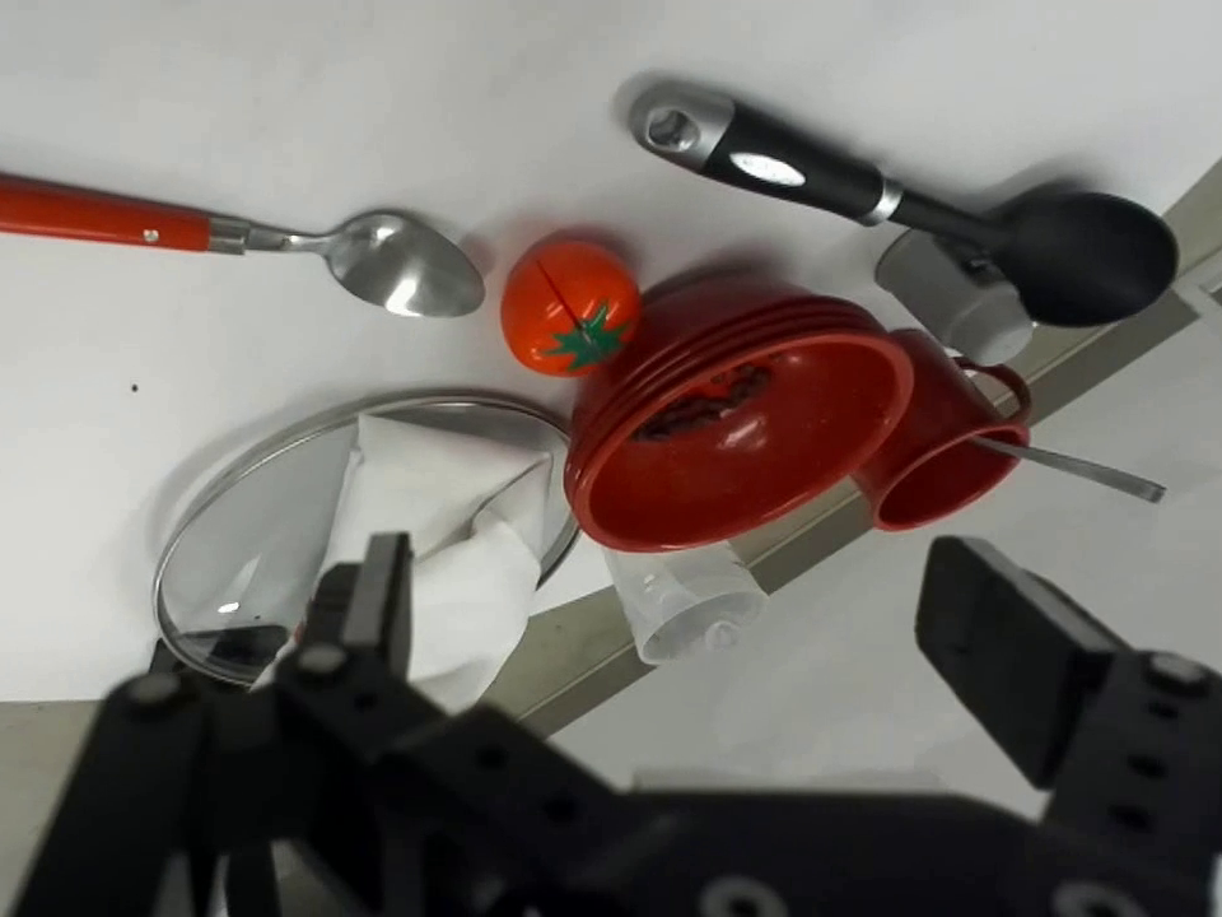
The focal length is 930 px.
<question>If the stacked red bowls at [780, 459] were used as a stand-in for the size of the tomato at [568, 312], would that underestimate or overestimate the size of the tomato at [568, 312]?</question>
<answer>overestimate</answer>
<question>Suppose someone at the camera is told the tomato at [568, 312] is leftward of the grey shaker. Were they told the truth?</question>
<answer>yes</answer>
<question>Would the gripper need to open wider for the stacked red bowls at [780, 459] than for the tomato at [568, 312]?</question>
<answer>yes</answer>
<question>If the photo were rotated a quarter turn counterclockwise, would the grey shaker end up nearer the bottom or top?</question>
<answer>top</answer>
